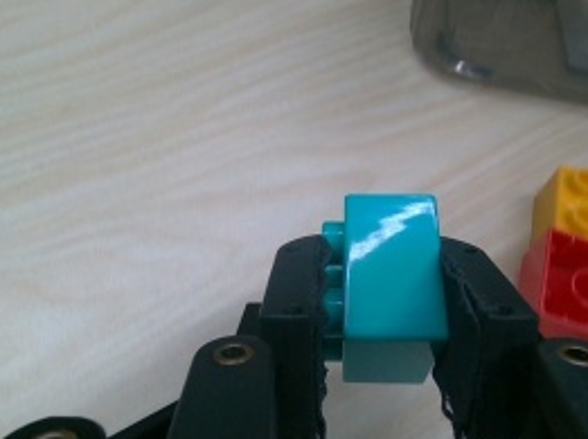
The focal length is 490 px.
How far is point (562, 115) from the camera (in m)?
0.210
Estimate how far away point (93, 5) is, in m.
0.211
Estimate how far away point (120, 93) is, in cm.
18.8
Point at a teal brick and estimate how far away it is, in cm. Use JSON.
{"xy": [390, 282], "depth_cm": 9.5}
